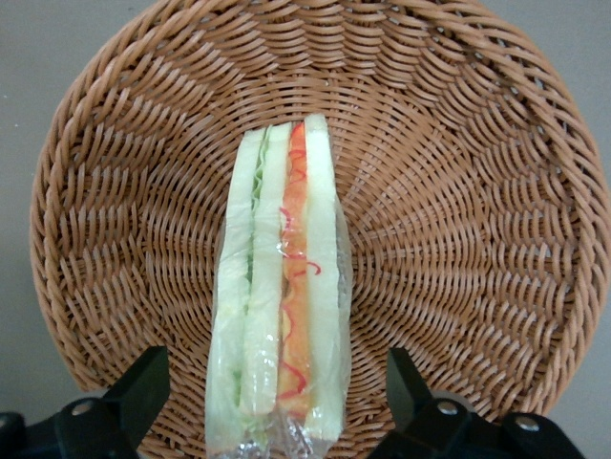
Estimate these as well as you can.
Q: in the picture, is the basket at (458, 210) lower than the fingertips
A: No.
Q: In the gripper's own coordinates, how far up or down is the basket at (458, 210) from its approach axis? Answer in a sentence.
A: Go 2.2 inches up.
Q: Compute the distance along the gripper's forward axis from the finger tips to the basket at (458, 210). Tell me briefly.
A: About 2.4 inches.
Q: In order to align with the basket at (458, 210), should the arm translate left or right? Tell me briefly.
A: Right, that's it.
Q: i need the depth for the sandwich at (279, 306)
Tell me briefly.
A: 5.4 inches, roughly.
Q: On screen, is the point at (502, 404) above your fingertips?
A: No.
